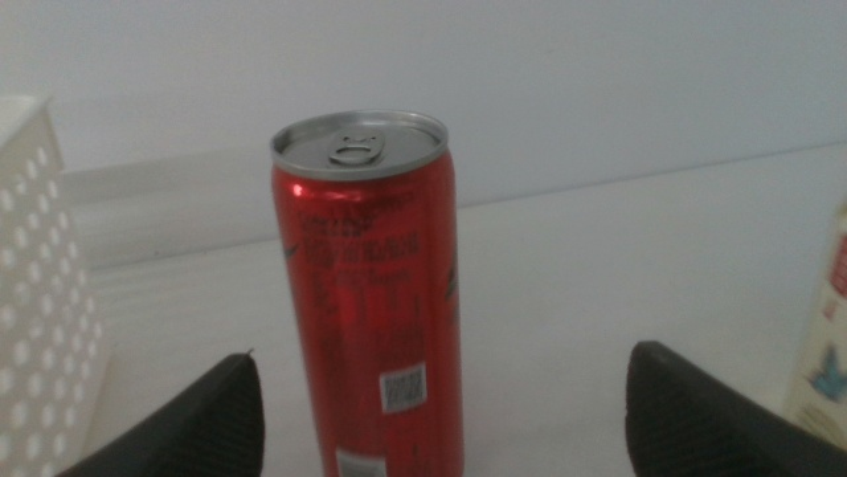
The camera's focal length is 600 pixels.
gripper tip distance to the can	1.8 in
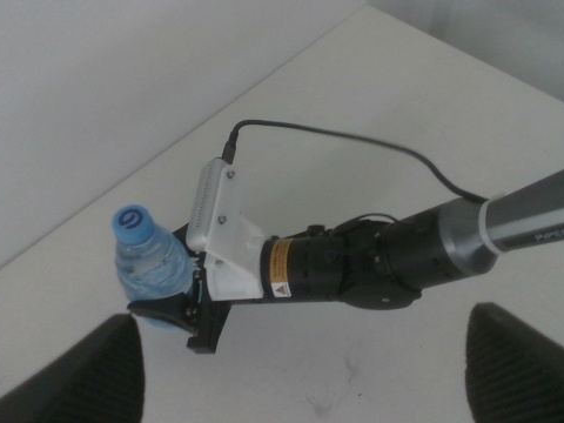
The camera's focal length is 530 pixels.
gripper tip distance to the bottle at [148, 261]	13.7 in
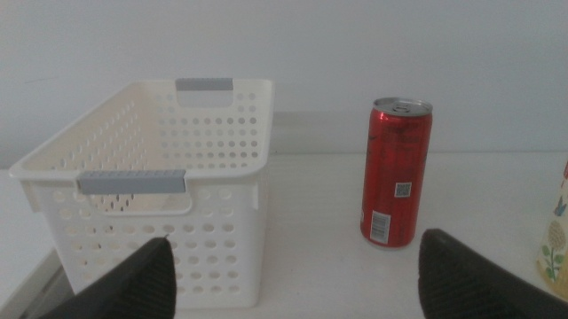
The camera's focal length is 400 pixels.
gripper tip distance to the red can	10.4 in
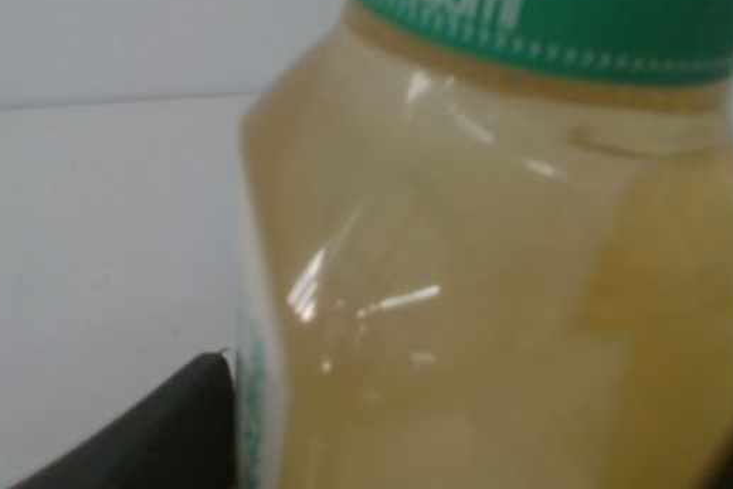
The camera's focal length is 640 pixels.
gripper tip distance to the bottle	7.4 in
